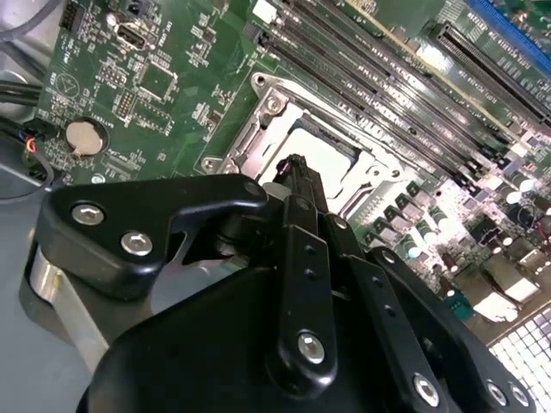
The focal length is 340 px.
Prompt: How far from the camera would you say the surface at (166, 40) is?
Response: 170 mm

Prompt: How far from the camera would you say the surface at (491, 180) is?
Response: 184 mm

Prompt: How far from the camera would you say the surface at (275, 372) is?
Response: 63 mm

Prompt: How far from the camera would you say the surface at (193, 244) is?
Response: 108 mm

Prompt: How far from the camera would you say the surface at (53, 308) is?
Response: 80 mm

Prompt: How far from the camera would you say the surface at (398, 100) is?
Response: 179 mm

